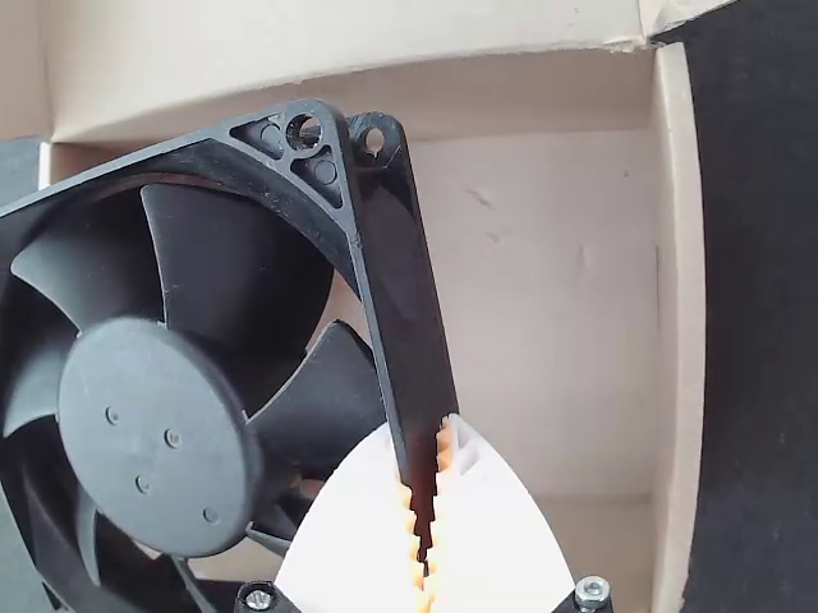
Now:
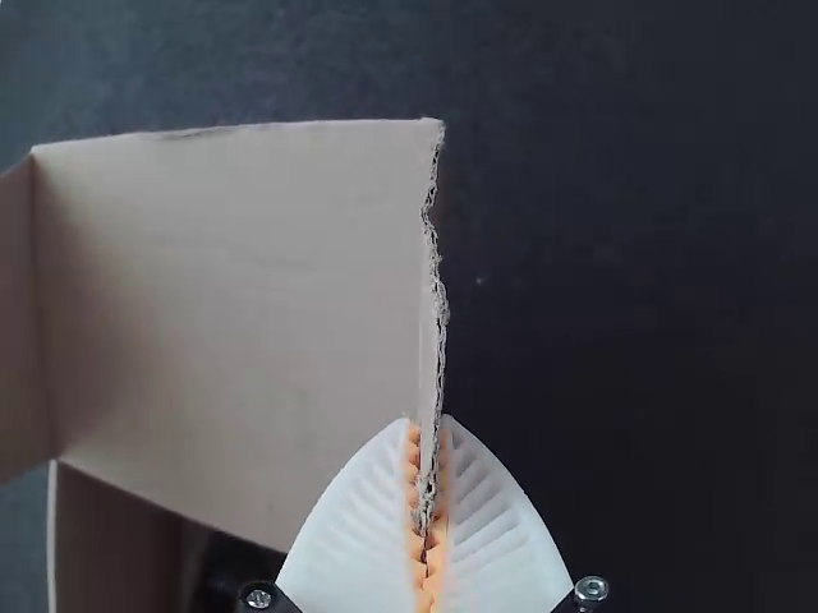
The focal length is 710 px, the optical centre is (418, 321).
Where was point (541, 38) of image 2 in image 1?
out of view
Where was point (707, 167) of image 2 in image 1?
out of view
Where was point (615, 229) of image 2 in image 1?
out of view
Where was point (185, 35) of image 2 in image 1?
out of view
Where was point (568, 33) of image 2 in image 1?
out of view
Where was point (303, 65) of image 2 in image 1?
out of view
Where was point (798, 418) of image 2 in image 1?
out of view
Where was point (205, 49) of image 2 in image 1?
out of view
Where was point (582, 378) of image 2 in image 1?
out of view
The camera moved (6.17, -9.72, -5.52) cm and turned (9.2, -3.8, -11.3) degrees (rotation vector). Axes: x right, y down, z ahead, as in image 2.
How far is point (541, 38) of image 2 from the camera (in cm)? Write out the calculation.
Same point in image 1: out of view, so can't triangulate
Depth by eye ≈ 29.6 cm
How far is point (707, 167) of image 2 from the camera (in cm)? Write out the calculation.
Same point in image 1: out of view, so can't triangulate
Depth by eye ≈ 25.9 cm
